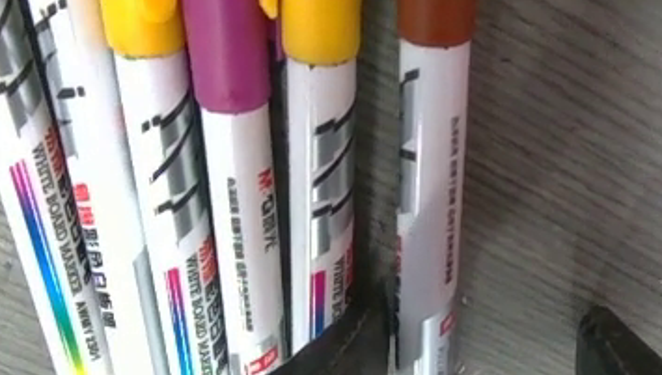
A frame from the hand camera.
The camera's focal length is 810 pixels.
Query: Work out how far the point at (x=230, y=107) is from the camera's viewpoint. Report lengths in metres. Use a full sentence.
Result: Along the camera's viewing axis, the point at (x=230, y=107) is 0.124 m out.
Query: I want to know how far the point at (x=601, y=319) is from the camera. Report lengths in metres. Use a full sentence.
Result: The z-distance from the camera to the point at (x=601, y=319) is 0.125 m.
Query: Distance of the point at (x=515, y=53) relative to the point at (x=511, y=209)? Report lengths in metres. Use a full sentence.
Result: Between the point at (x=511, y=209) and the point at (x=515, y=53), the distance is 0.028 m.
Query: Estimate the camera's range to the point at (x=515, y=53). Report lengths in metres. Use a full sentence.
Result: The camera depth at the point at (x=515, y=53) is 0.120 m.
